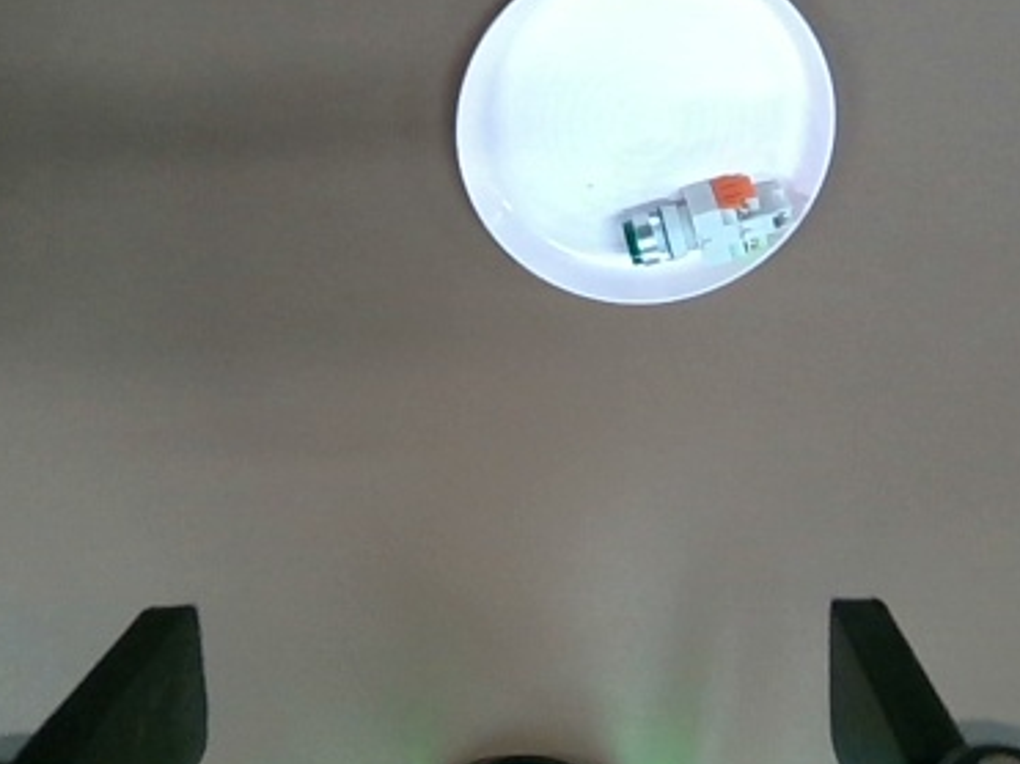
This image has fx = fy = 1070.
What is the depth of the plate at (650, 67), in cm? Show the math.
Actual span ≈ 18.5 cm
Opposite edges: (481, 42), (810, 206)
Span in pixels = √((810 - 481)² + (206 - 42)²) = 368 px
Depth = focal length · actual span / span in pixels = 1070 · 18.5 / 368 = 53.8 cm
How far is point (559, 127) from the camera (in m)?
0.530
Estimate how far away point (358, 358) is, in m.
0.584
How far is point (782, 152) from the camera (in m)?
0.541
